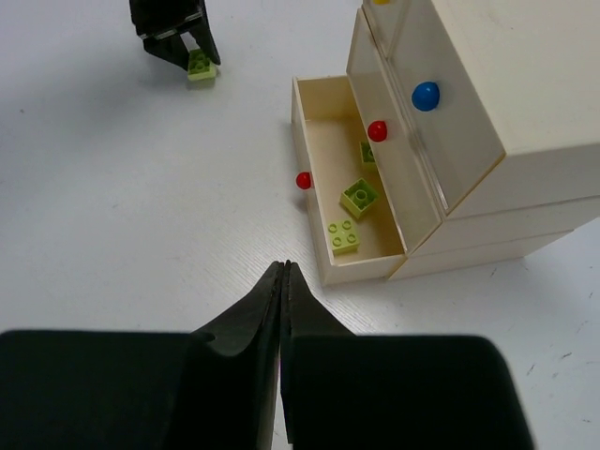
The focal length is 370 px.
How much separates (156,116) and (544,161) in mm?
439

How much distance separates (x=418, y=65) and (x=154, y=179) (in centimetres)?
32.0

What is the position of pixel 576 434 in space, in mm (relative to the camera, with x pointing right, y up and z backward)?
(263, -195, -348)

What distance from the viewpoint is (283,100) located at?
1.623ft

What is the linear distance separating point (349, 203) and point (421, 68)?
0.18 metres

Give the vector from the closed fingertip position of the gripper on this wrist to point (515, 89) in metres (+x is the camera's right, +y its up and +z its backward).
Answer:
(0.124, 0.094, -0.050)

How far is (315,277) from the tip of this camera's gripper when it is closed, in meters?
0.25

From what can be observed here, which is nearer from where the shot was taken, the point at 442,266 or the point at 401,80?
the point at 401,80

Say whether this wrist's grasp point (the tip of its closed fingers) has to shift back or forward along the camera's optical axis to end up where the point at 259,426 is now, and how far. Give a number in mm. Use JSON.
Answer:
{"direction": "back", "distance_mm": 81}

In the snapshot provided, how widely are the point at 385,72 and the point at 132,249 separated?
1.032ft

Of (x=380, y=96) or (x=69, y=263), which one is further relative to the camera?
(x=69, y=263)

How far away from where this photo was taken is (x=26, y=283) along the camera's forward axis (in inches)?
15.09

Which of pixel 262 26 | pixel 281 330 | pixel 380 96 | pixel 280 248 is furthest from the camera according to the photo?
pixel 262 26

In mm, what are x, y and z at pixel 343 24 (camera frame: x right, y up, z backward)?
(66, 316, -559)

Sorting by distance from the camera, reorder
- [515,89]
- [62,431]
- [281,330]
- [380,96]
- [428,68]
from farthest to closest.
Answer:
[380,96], [428,68], [515,89], [281,330], [62,431]

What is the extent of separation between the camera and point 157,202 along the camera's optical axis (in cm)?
42.7

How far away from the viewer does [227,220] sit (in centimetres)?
42.1

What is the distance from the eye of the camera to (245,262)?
1.322ft

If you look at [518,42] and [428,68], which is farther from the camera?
[428,68]

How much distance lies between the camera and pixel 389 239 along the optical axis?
0.41 metres

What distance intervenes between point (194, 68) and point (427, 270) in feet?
1.29

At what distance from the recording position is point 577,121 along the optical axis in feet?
0.63

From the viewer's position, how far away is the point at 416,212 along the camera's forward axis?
292 mm

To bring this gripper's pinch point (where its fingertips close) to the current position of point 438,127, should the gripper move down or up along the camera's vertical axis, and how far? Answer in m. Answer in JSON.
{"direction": "up", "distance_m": 0.086}

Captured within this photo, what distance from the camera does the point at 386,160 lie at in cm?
33.7

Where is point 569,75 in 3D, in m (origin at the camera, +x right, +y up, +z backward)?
(0.153, 0.088, -0.206)

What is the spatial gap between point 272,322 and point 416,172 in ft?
0.74
